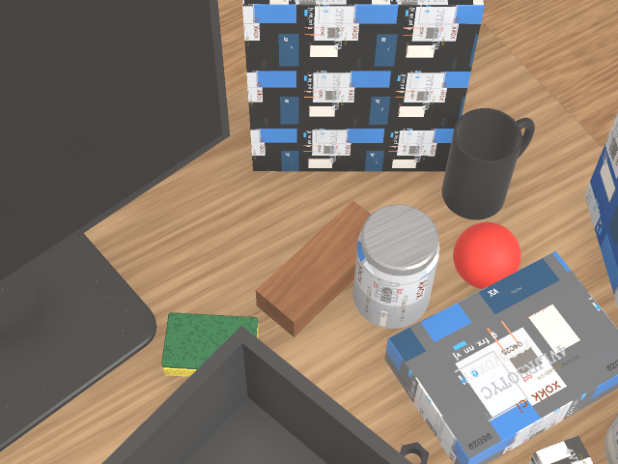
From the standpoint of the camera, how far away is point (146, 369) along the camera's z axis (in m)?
1.032

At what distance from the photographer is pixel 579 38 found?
2189 millimetres

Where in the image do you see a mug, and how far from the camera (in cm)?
(477, 178), 106.2 cm

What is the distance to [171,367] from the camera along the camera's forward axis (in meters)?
1.011

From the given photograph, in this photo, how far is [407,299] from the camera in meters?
1.001

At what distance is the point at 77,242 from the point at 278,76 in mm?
271

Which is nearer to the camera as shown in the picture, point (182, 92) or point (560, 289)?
point (182, 92)

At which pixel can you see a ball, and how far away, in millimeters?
[486, 254], 1030 millimeters

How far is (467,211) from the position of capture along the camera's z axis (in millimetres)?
1114

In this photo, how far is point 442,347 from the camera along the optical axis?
99.5 cm

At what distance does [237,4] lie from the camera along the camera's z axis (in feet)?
7.318

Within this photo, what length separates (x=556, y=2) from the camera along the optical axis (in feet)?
7.351

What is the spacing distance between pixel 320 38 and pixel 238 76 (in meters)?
1.170

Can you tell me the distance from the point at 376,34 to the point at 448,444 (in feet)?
1.238

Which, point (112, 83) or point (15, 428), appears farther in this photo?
point (15, 428)

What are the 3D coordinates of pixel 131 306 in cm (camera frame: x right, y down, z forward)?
(-17.5, 7.4, 105.6)

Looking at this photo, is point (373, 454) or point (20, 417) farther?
point (20, 417)

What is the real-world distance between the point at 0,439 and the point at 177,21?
1.369 ft

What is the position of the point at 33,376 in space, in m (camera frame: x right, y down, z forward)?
(-0.262, 0.137, 1.017)
